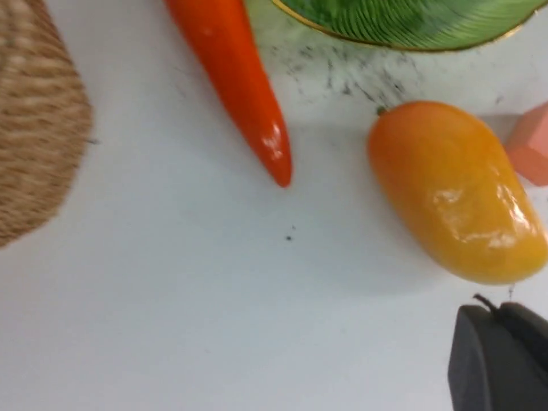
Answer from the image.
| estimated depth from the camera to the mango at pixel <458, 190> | 24.4 centimeters. |
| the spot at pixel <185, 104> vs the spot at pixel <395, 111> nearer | The spot at pixel <395, 111>. |
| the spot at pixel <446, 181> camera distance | 24.6 centimeters. |
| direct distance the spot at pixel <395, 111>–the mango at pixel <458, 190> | 5.6 centimeters. |
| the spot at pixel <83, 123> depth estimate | 27.4 centimeters. |
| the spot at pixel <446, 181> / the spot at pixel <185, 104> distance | 16.0 centimeters. |
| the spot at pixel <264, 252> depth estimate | 29.9 centimeters. |
